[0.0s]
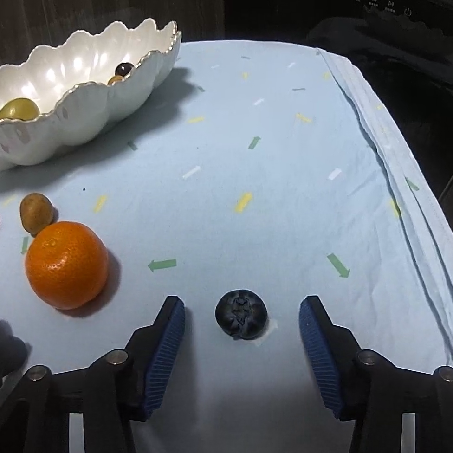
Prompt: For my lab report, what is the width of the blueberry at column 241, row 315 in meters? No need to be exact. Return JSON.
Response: {"estimate_m": 0.02}

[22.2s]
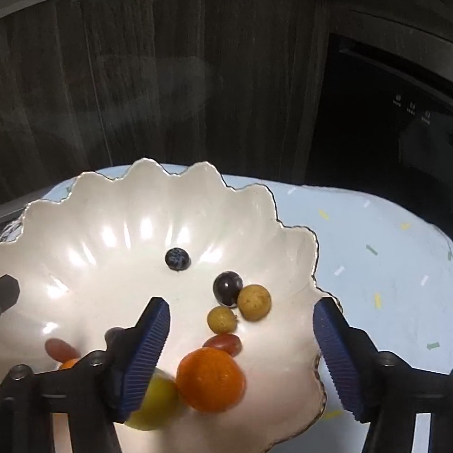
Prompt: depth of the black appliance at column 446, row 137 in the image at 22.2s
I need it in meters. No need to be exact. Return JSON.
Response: {"estimate_m": 0.30}

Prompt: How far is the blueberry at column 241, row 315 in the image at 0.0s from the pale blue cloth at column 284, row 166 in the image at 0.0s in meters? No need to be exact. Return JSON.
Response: {"estimate_m": 0.11}

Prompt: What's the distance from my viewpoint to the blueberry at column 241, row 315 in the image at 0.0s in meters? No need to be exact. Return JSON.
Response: {"estimate_m": 0.12}

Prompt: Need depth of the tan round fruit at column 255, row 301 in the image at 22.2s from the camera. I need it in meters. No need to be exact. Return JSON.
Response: {"estimate_m": 0.21}

